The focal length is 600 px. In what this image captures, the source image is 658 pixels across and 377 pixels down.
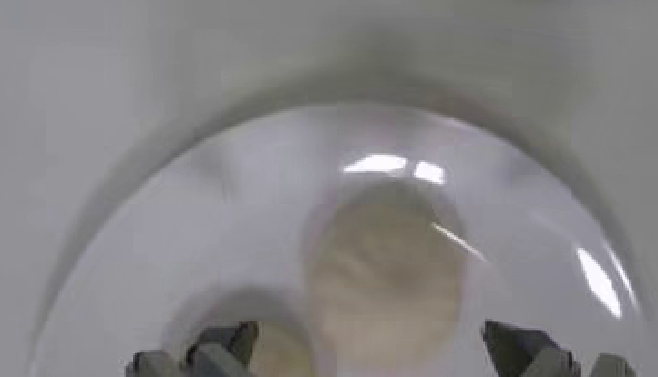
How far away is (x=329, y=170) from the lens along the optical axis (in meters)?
0.288

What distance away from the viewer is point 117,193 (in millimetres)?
298

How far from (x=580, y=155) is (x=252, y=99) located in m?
0.178

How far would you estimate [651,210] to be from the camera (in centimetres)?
32.3

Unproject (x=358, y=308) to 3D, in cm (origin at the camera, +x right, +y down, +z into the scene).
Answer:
(1.5, 6.1, 30.1)

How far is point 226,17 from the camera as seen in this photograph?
0.306m

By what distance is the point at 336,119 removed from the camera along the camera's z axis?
27.9 centimetres

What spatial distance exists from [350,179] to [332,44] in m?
0.073

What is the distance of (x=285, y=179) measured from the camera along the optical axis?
0.942 ft

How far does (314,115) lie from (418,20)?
8.6 centimetres

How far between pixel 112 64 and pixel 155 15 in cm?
3.3

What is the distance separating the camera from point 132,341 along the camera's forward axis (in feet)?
0.941

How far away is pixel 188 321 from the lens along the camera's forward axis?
292mm

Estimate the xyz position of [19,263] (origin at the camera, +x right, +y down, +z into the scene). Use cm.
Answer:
(-15.1, 3.6, 29.3)

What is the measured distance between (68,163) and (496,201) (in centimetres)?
21.2

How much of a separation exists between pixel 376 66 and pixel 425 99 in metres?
0.031

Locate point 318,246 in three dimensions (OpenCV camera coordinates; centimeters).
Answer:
(-0.5, 2.9, 29.7)

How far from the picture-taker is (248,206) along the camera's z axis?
11.32 inches
